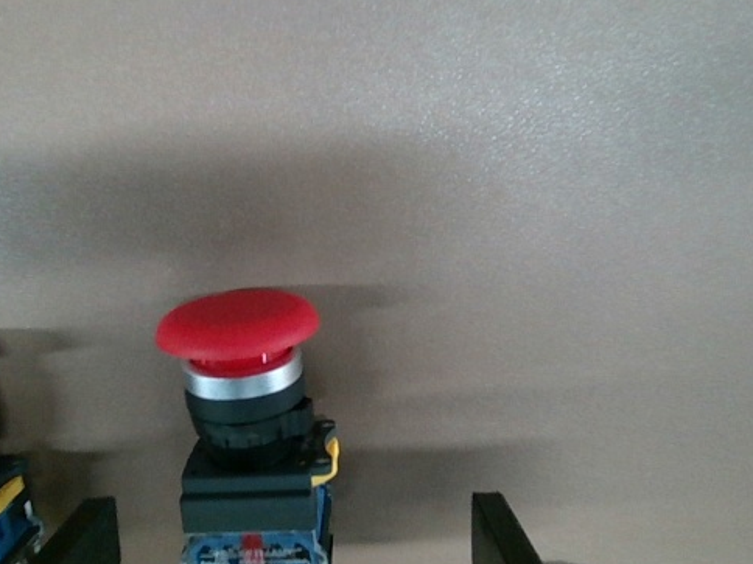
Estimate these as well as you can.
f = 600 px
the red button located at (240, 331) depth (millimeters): 144
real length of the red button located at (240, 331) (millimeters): 39
